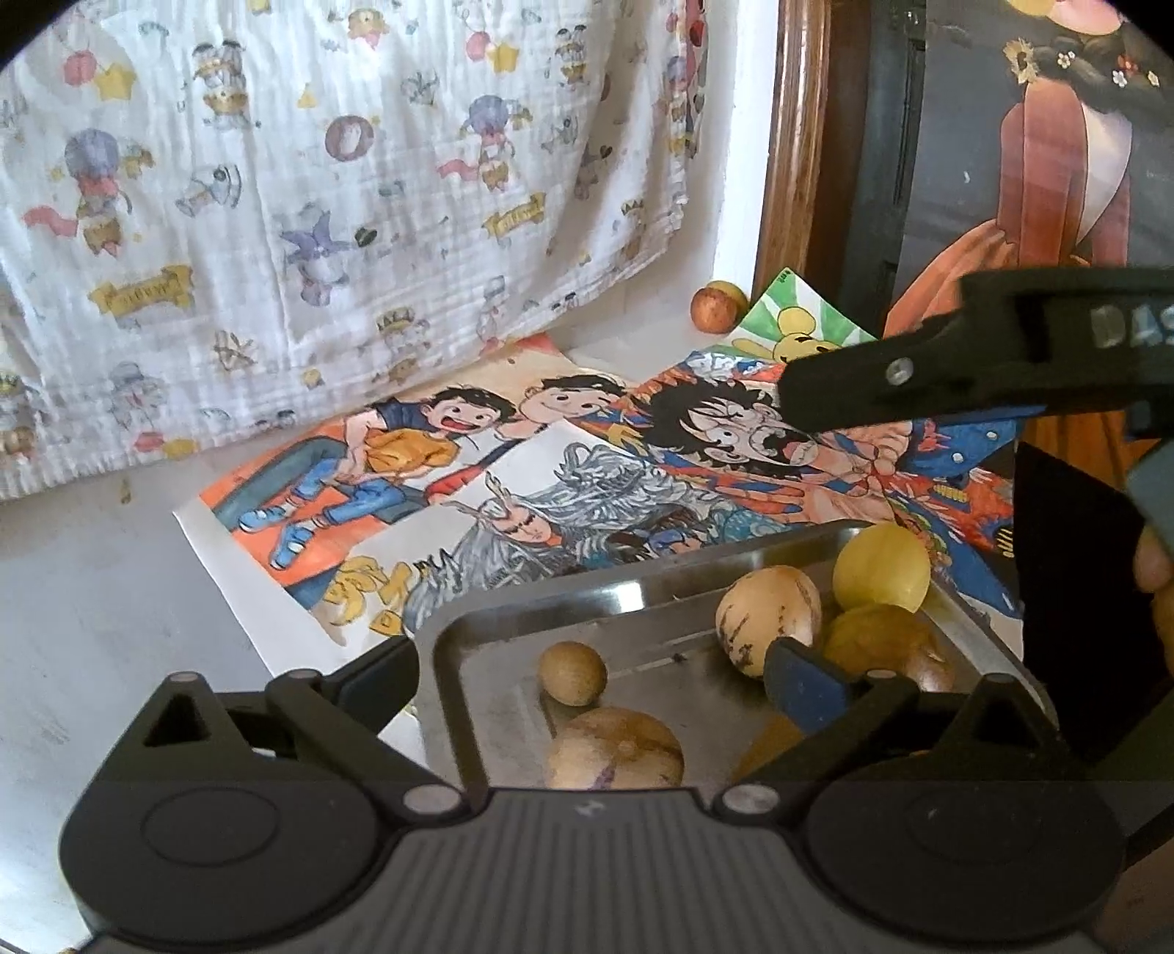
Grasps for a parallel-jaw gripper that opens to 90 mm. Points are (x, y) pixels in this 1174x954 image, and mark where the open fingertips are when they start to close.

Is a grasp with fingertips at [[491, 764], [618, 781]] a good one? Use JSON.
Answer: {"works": false, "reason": "misses"}

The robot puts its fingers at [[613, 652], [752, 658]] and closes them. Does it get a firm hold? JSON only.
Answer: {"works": false, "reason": "misses"}

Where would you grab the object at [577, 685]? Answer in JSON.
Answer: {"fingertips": [[514, 683], [628, 690]]}

